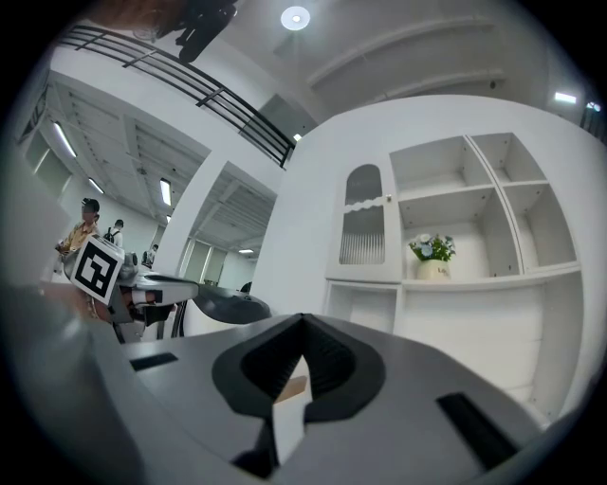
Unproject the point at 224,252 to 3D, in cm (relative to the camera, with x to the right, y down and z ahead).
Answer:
(-368.3, 40.4, 596.3)

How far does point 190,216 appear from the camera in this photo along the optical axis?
1.09 metres

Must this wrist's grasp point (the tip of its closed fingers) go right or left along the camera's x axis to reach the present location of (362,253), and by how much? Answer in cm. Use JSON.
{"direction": "right", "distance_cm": 22.3}

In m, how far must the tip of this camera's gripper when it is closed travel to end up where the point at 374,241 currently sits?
0.48

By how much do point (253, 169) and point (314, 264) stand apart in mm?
1467

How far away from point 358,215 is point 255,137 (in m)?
2.32

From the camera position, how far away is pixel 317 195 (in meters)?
1.28

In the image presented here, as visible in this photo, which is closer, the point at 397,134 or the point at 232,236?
the point at 397,134

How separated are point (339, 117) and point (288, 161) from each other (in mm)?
1096

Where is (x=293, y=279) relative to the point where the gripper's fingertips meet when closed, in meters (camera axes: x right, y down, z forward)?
(-0.084, 0.226, 0.961)

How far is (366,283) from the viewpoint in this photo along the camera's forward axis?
18.70 inches

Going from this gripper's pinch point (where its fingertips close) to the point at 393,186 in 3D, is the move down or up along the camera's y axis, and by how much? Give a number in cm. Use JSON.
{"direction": "up", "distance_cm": 29.5}

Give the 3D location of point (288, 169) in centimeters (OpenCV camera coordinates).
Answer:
(-25.6, -115.1, 204.4)

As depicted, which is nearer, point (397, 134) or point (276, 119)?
point (397, 134)

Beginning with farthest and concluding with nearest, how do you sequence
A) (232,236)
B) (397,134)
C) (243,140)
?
(232,236) > (243,140) > (397,134)

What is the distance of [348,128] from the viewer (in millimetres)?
1417

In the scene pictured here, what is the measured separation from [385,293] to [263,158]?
81.43 inches

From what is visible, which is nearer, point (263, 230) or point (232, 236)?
point (263, 230)

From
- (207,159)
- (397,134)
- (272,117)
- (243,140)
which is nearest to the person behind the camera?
(397,134)

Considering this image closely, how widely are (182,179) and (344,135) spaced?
2.89m

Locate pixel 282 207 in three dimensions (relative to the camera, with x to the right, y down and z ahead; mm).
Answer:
(-277, -425, 1655)

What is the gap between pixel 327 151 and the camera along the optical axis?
1.49m

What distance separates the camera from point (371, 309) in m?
0.64

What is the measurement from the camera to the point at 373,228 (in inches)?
20.53

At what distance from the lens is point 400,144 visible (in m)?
0.84

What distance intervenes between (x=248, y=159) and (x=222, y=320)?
1781 millimetres

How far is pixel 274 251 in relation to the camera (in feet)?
4.59
